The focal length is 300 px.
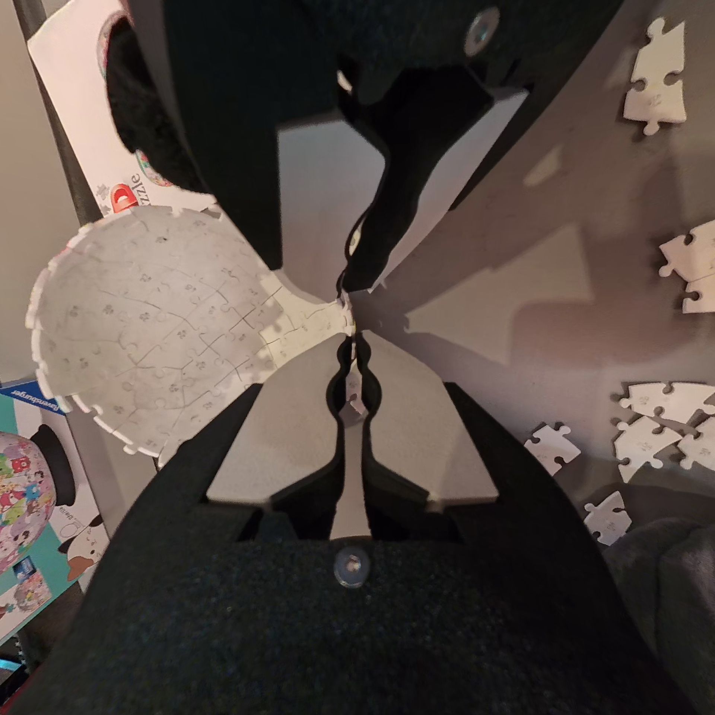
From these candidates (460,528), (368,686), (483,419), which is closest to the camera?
(368,686)

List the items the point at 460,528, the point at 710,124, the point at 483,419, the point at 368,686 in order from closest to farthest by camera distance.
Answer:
the point at 368,686 → the point at 460,528 → the point at 483,419 → the point at 710,124

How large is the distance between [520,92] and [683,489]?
243mm

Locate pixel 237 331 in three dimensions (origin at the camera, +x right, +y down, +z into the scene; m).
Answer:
(-0.082, -0.018, 0.203)

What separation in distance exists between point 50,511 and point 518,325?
1.364ft

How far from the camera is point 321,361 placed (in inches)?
4.14

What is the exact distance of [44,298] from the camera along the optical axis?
0.379 feet

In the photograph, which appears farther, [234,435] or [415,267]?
[415,267]

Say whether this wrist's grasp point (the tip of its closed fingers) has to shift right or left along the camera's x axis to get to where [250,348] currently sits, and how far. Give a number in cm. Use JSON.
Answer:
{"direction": "left", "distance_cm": 7.4}

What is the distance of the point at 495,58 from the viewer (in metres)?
0.054

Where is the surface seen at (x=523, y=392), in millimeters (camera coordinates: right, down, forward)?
(106, 22, 191)

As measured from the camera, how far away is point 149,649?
41 millimetres

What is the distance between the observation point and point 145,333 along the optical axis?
0.538ft

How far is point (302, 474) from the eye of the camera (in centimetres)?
6.8

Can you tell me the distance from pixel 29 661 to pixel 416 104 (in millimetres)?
3190

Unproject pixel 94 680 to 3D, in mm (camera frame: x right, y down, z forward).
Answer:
(-33, 41, 38)

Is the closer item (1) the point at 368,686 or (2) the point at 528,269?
(1) the point at 368,686

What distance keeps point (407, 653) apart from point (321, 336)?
0.168 m

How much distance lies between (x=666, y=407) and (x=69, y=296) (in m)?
0.308

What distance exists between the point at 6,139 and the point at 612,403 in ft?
1.540

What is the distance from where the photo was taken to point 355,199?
0.242 feet

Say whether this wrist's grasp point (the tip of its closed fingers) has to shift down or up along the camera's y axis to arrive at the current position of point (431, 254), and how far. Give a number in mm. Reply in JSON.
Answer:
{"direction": "up", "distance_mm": 54}

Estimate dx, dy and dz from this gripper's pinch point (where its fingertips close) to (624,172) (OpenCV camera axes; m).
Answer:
(0.140, -0.086, 0.012)

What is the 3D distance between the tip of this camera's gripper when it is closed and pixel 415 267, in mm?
75

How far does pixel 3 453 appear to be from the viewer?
9.58 inches

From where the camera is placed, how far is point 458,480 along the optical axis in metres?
0.066
